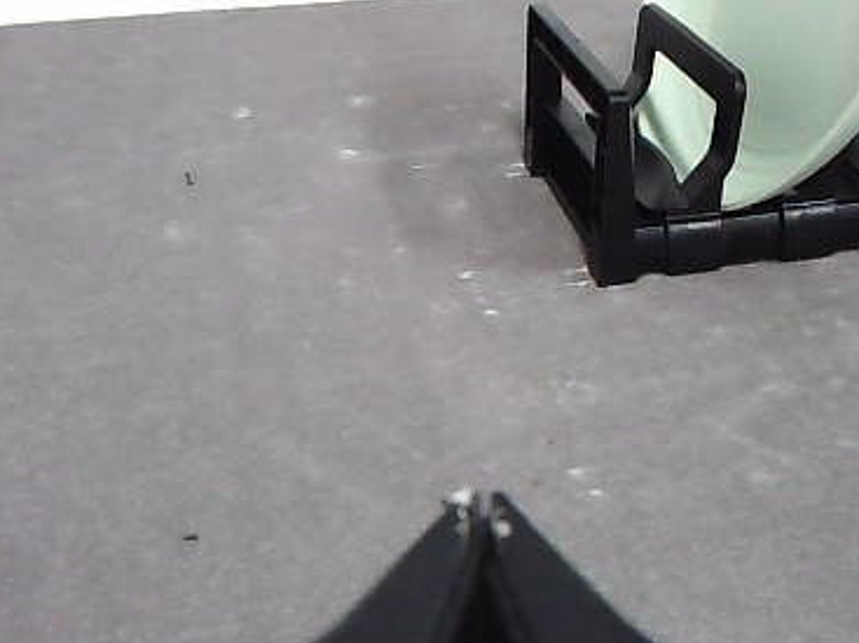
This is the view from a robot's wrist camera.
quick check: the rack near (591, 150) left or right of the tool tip Right.
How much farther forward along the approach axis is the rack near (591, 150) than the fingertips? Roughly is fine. Roughly 32 cm.
